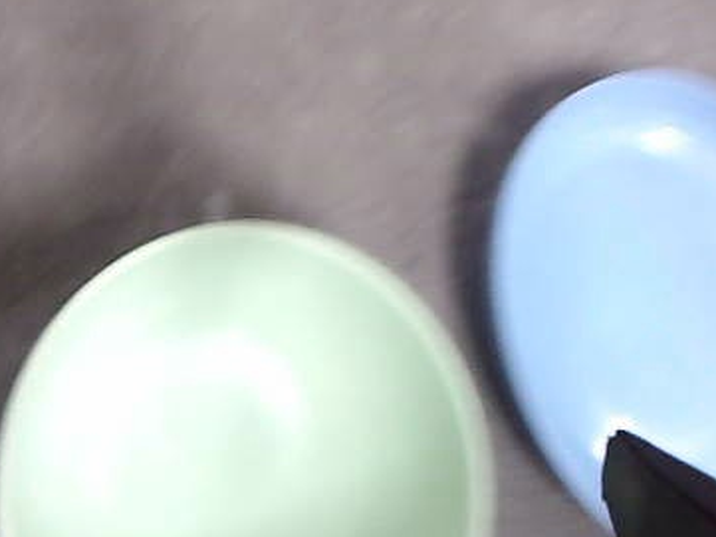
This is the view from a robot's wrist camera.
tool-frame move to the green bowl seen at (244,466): left 1.1 cm, down 10.1 cm, forward 14.6 cm
